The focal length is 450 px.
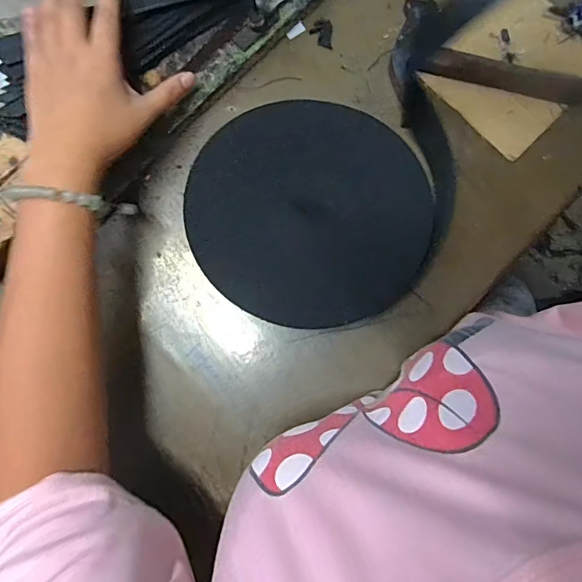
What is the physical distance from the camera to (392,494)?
231 millimetres

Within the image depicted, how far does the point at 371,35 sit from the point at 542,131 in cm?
18.7

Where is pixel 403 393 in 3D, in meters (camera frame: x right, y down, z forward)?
(0.071, 0.061, 0.301)

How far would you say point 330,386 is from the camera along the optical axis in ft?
1.32

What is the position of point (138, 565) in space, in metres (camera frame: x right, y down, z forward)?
(-0.077, 0.134, 0.259)

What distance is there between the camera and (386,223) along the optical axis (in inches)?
15.33

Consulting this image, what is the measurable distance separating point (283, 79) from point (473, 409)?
326 millimetres

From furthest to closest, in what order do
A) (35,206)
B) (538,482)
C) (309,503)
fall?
(35,206) → (309,503) → (538,482)

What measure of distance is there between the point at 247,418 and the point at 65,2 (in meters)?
0.35

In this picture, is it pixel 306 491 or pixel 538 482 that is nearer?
pixel 538 482

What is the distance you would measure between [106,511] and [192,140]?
283mm

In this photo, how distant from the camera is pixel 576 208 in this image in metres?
0.61

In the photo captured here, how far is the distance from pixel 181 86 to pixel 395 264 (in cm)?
23.7

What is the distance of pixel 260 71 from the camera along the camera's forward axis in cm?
40.6

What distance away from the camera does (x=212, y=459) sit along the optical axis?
0.39 m

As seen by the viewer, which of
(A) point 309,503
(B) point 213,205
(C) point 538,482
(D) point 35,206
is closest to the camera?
(C) point 538,482

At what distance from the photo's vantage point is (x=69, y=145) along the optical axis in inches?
11.63

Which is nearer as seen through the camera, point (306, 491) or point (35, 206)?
point (306, 491)

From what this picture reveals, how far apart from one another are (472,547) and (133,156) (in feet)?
1.19

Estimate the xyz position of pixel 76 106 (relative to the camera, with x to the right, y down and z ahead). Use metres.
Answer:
(-0.148, -0.130, 0.297)

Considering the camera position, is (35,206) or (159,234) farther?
(159,234)

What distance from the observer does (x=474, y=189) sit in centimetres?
39.7

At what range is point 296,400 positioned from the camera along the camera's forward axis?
401mm
